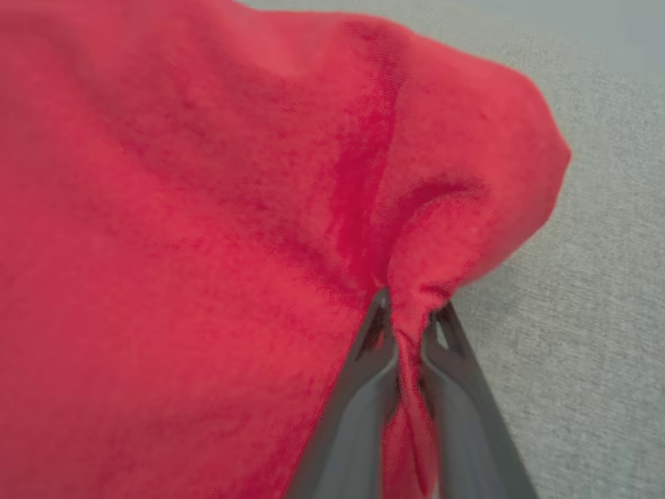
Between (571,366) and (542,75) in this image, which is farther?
(542,75)

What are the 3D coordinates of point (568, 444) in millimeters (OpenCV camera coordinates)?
(66, 55, 105)

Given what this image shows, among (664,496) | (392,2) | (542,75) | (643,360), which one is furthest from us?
(392,2)

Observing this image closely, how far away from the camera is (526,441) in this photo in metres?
0.107

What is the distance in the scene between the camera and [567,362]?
118mm

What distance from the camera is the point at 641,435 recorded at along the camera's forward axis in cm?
10.5

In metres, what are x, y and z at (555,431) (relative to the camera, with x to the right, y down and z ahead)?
(0.063, 0.052, 0.108)

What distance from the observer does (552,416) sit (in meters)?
0.110

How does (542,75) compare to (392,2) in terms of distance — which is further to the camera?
(392,2)

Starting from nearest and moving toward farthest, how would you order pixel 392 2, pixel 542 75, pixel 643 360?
pixel 643 360
pixel 542 75
pixel 392 2

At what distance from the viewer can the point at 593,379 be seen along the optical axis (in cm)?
11.5

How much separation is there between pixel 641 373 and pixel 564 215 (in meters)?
0.065

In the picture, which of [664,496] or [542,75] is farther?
[542,75]

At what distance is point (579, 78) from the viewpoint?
0.727 ft

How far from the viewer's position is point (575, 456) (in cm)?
10.3

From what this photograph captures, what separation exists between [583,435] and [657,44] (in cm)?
60.5

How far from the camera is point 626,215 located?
0.154 metres

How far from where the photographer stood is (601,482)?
10.0 centimetres

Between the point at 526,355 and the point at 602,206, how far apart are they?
80 millimetres

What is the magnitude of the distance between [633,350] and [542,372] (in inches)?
1.31

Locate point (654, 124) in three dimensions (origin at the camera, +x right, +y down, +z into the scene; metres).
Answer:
(0.169, -0.067, 0.196)

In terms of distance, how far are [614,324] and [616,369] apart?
0.016 meters
